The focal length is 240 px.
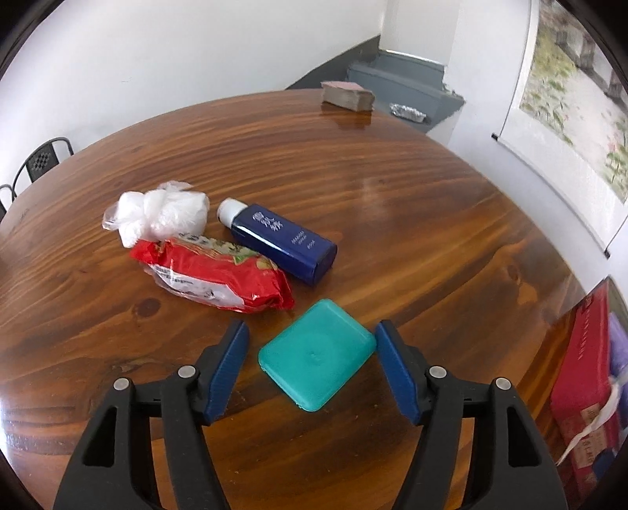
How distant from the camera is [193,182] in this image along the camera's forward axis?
0.701 ft

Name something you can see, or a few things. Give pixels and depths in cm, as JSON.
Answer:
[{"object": "blue bottle", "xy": [280, 239], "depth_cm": 14.1}, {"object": "teal soap case", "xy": [316, 355], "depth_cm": 10.4}, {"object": "red snack packet", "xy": [214, 276], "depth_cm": 11.7}]

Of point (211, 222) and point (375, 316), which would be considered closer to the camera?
point (375, 316)

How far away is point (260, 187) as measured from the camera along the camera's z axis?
8.24 inches

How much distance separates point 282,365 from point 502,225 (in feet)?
0.889

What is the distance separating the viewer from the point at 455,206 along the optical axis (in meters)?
0.217

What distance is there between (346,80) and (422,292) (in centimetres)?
195.3

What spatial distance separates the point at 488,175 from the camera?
0.926 m

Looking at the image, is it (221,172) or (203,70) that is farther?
(203,70)

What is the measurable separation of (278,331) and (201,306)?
50 millimetres

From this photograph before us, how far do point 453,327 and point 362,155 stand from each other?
8.64 inches

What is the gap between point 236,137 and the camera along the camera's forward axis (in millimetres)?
285

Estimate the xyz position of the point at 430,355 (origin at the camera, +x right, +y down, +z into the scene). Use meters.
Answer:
(0.070, 0.055, 0.121)

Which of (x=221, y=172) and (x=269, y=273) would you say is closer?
(x=269, y=273)

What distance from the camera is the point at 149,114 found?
3.652ft

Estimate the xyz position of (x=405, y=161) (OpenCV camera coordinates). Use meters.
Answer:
(0.120, -0.126, 0.269)

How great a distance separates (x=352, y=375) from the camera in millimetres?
105

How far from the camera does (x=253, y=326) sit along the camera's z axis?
128 millimetres
